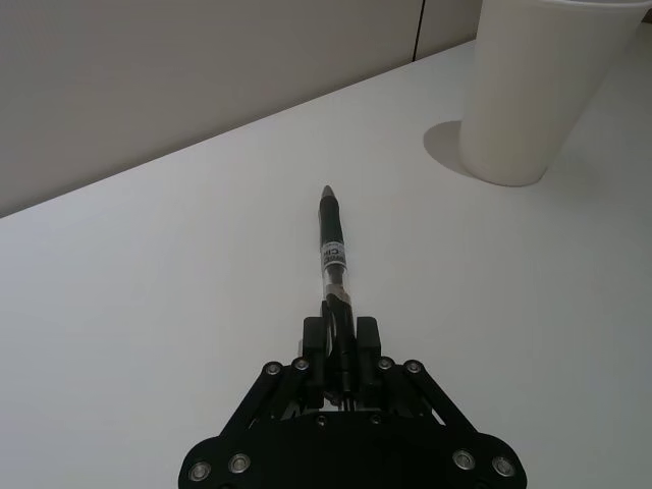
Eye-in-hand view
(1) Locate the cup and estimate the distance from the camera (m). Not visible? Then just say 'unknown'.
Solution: (530, 92), 0.228m
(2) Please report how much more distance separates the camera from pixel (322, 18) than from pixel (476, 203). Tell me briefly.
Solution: By about 0.097m.
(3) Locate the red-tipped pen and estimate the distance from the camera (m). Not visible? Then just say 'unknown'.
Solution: unknown
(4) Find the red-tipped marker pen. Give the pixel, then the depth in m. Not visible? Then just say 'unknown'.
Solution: unknown
